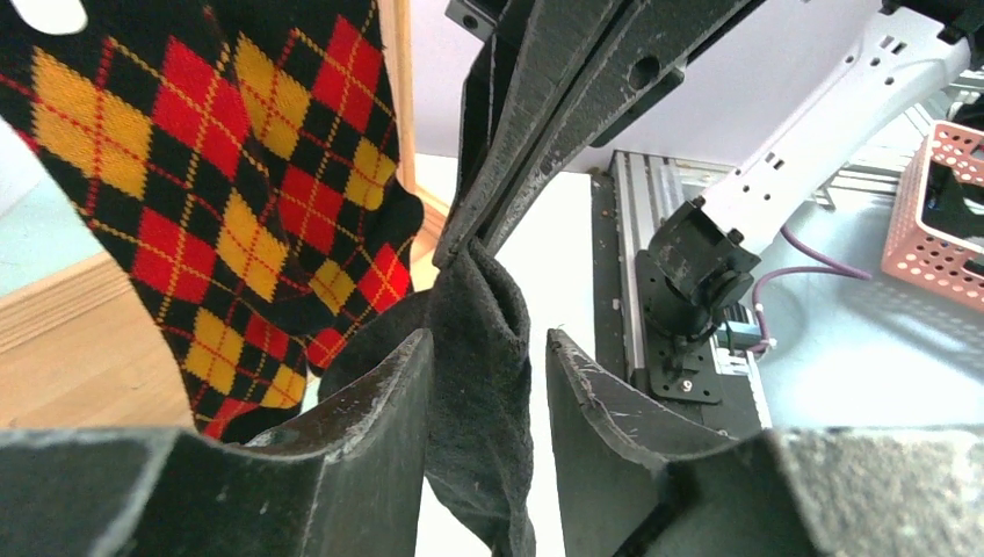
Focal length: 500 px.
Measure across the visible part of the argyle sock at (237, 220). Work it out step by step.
Physical span ≈ 17.0 cm
Edge pixels: (82, 220), (421, 220)
Span in pixels = 421 − 82 = 339 px
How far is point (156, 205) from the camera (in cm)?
20.2
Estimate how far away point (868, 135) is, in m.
0.371
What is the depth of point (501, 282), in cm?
14.2
